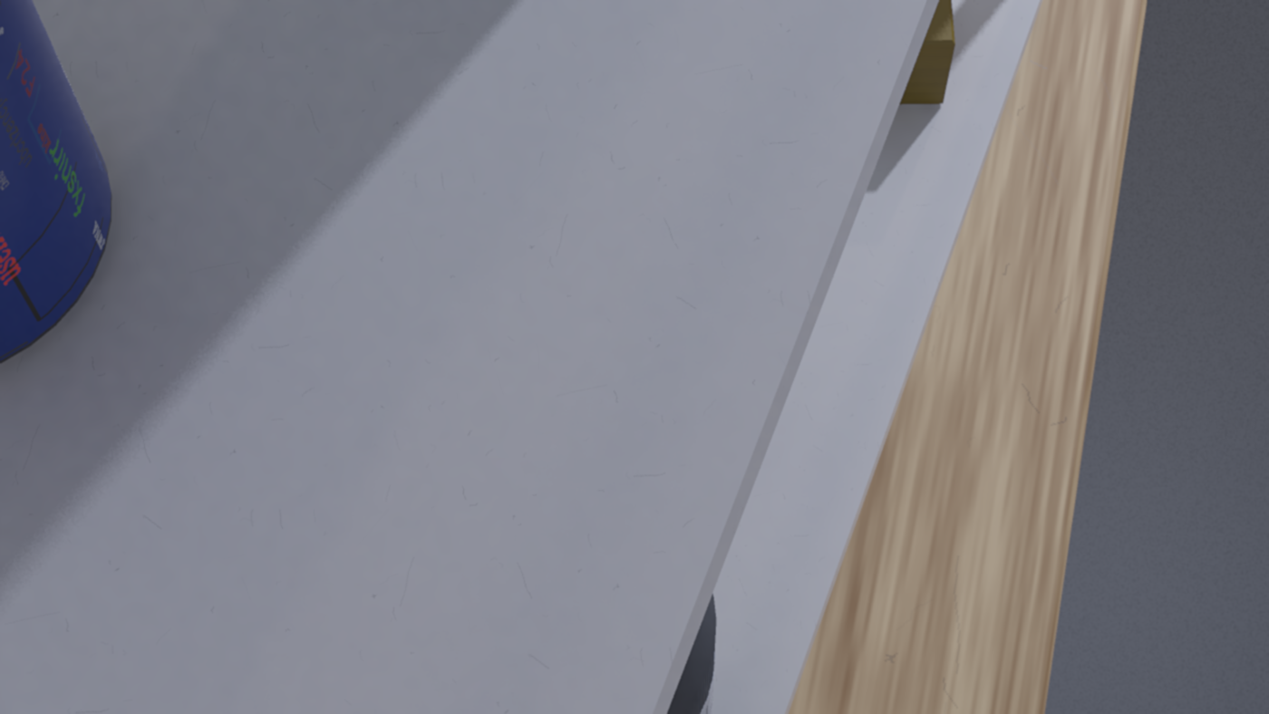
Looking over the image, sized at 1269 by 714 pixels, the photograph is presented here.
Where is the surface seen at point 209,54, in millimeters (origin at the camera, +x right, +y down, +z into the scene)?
(-66, -47, 340)

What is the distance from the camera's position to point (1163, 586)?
1576mm

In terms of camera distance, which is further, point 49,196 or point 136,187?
point 136,187

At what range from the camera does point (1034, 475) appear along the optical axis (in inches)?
25.70

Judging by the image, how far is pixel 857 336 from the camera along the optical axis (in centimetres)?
65.5

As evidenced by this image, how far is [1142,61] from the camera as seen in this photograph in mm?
1772

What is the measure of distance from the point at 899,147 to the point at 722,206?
36.7 cm

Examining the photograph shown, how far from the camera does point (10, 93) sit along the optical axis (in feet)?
0.908

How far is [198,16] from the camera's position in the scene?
0.343 meters

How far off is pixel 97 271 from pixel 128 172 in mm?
17

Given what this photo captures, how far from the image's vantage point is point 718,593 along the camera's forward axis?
2.036ft

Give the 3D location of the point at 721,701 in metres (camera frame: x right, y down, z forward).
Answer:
(0.024, 0.096, 0.607)

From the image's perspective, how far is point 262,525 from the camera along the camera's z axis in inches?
12.02

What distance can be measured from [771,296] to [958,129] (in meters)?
0.381

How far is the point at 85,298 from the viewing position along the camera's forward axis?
1.054 feet

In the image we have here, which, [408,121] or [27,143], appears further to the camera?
[408,121]

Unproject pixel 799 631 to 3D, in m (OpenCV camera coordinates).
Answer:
(0.046, 0.077, 0.615)

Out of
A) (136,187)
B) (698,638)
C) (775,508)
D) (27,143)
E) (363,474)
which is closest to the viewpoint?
(27,143)

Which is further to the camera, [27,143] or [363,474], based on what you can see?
[363,474]

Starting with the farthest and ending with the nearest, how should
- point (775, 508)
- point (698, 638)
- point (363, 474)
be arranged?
point (775, 508)
point (698, 638)
point (363, 474)

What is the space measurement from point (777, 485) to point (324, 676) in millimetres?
349

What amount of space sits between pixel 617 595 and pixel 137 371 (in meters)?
0.078

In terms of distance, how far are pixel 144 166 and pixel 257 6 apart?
33mm
